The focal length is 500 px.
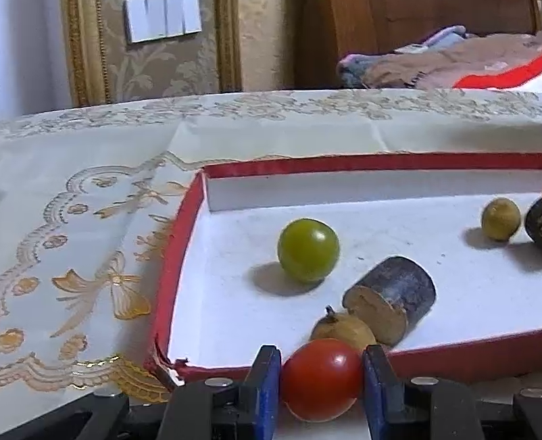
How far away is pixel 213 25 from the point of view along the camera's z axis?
3.518 feet

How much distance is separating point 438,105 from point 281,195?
356mm

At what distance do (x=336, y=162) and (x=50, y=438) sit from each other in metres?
0.300

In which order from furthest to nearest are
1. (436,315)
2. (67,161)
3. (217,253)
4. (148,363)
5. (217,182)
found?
(67,161) → (217,182) → (217,253) → (436,315) → (148,363)

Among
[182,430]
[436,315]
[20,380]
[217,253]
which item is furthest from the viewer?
[217,253]

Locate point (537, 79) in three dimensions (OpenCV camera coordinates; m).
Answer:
(0.819, -0.448, 1.376)

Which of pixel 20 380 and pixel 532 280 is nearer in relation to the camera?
pixel 20 380

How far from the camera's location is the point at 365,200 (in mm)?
365

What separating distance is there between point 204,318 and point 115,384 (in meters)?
0.061

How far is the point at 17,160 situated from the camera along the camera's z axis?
49.8 cm

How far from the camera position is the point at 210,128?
20.89 inches

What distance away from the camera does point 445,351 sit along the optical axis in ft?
0.602

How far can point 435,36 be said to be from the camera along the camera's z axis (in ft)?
5.110

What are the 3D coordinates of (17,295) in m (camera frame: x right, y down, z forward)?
(-0.159, 0.045, 0.284)

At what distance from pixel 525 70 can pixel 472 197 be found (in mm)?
1263

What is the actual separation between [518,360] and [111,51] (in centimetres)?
92.0

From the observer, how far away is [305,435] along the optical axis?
18.9 cm

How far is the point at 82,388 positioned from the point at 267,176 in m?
0.197

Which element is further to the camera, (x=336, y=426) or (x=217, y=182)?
(x=217, y=182)

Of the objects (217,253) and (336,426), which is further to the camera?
(217,253)

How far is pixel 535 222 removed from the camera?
0.285 m

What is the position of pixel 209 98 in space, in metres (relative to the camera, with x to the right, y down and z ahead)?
(-0.084, -0.162, 0.661)

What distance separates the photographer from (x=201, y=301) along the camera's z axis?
27.1 centimetres
